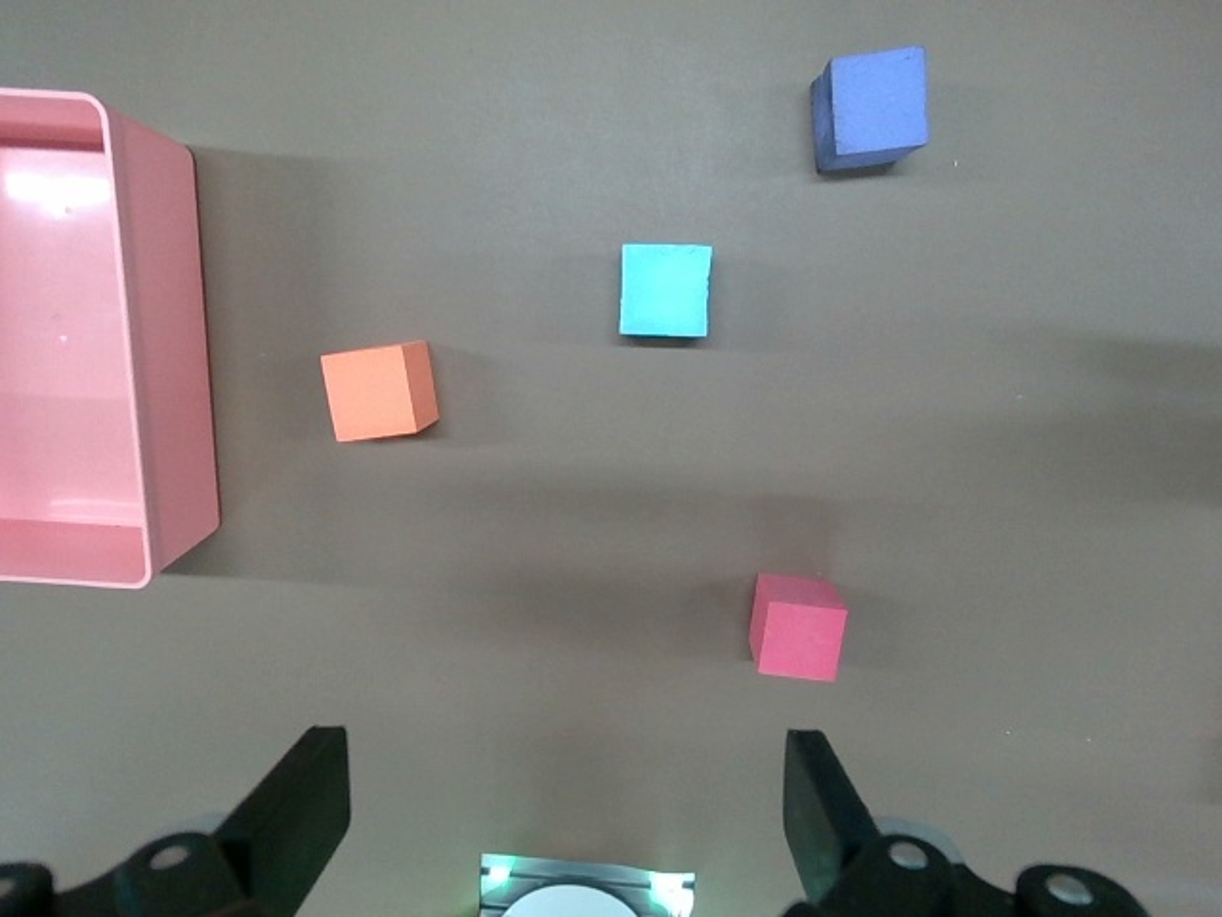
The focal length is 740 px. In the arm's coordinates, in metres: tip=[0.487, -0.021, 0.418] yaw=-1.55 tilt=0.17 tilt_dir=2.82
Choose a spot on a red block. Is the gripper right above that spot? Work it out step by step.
Red block: at (799, 616)
Spot straight below the gripper: (634, 414)
Error right in the image: about 0.122 m
Error up in the image: about -0.143 m
Image right, in the arm's axes = (cos(yaw), sin(yaw)) = (cos(-1.55), sin(-1.55)) = (0.021, -1.000)
Image up, in the arm's axes = (-sin(yaw), cos(yaw)) = (1.000, 0.021)
Move = error right * image right + error up * image up = 0.122 * (0.021, -1.000) + (-0.143) * (1.000, 0.021) = (-0.140, -0.125) m
Target = tip + move = (0.487, -0.021) + (-0.140, -0.125) = (0.347, -0.146) m
Distance to move = sqrt((-0.140)^2 + (-0.125)^2) = 0.188 m
Lined up (within 0.02 m)? 0.188 >= 0.02, so no
